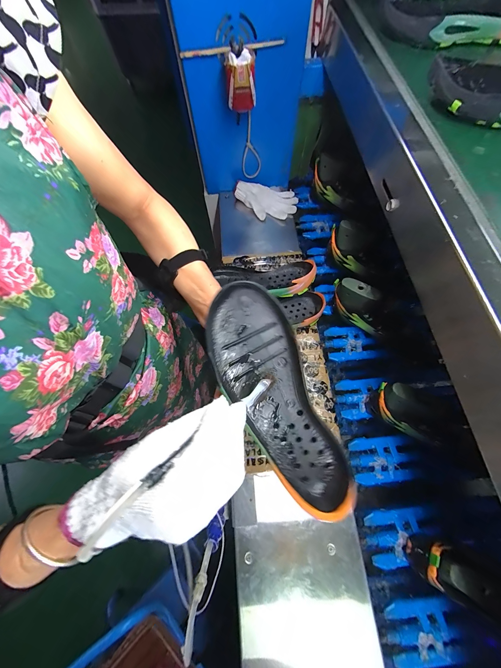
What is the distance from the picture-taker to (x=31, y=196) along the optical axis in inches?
6.41

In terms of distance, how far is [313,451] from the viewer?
1.017 ft

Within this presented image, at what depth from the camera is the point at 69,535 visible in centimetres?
19.7

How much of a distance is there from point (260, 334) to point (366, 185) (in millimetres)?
666

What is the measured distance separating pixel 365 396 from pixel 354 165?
2.082 feet

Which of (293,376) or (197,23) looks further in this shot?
(197,23)

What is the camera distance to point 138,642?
606mm

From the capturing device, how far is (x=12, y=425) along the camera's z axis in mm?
185

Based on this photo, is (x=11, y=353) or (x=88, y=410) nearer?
(x=11, y=353)

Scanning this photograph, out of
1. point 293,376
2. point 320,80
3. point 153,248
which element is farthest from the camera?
point 320,80

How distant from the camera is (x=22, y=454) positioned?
247 millimetres

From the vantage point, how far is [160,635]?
1.982 ft

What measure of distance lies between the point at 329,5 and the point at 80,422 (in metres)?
0.908

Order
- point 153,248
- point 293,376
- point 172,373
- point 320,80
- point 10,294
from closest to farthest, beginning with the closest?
point 10,294 → point 293,376 → point 153,248 → point 172,373 → point 320,80

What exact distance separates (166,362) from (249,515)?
0.349 metres

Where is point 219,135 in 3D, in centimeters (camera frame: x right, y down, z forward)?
(-9.2, -59.1, 73.8)

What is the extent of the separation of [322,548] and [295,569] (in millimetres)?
62

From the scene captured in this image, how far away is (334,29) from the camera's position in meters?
0.528

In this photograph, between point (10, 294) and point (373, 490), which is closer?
point (10, 294)

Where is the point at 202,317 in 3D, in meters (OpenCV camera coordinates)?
(-0.071, -0.024, 0.370)

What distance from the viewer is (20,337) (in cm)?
17.5

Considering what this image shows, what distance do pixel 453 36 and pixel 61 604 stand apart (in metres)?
1.838

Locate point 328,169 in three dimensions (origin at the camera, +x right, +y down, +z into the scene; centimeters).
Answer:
(24.3, -51.1, 76.9)
